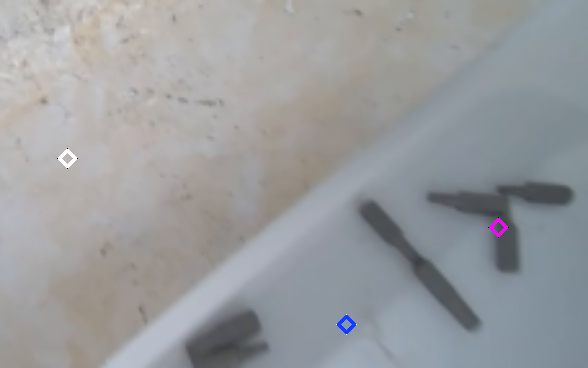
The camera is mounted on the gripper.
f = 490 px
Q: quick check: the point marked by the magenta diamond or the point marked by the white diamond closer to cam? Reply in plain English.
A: Depth-wise, of the point marked by the magenta diamond and the point marked by the white diamond, the nearer is the point marked by the white diamond.
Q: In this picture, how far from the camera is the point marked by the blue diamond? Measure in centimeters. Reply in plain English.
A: The range from the camera to the point marked by the blue diamond is 16.6 centimetres.
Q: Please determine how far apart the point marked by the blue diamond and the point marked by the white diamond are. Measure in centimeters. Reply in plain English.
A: The point marked by the blue diamond and the point marked by the white diamond are 10.6 centimetres apart.
